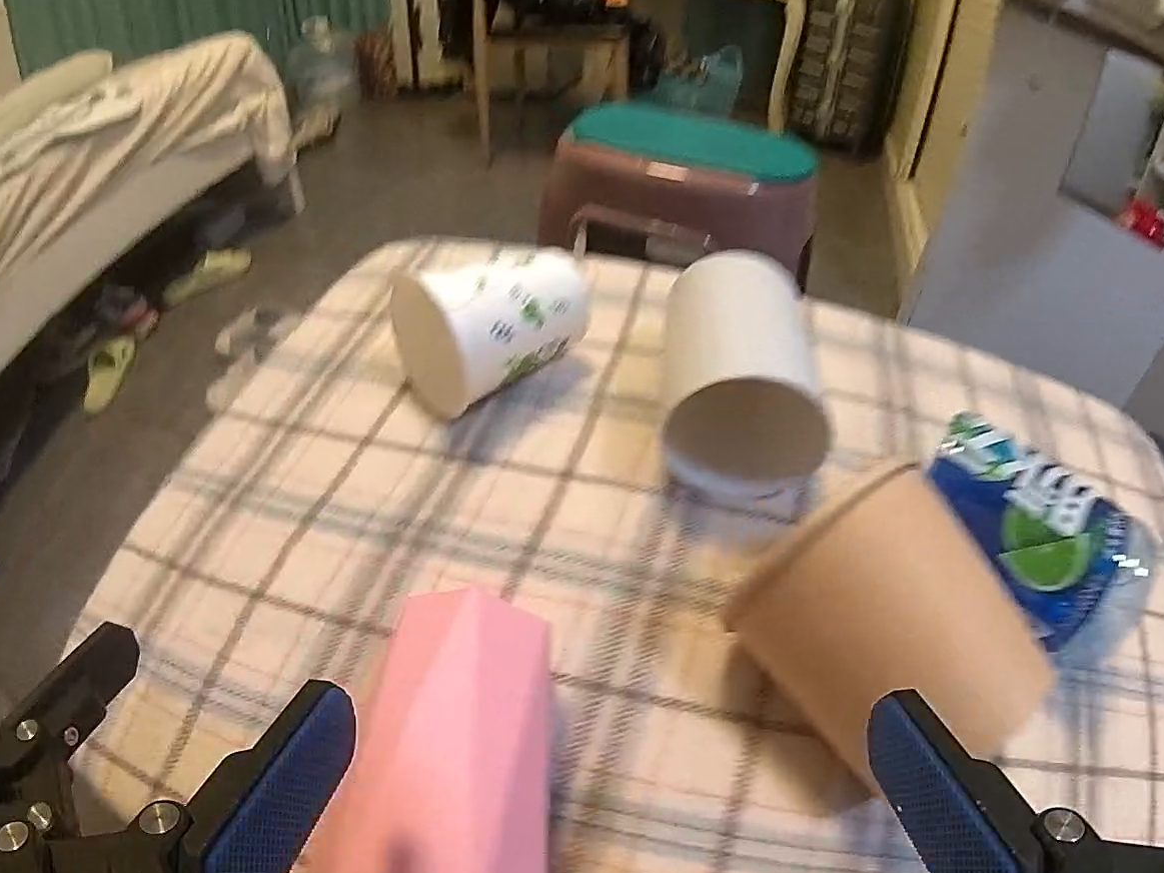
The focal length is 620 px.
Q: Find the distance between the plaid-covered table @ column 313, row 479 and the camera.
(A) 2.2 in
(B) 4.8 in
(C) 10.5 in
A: (C) 10.5 in
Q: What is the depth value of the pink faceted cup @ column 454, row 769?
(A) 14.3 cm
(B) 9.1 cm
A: (A) 14.3 cm
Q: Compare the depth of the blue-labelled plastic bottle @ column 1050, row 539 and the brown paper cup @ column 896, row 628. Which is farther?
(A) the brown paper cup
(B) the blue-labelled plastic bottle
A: (B) the blue-labelled plastic bottle
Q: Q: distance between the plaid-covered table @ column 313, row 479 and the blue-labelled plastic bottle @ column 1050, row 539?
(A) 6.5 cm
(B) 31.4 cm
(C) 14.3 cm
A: (B) 31.4 cm
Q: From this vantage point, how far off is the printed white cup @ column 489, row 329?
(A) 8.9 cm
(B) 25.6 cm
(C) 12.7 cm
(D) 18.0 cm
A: (B) 25.6 cm
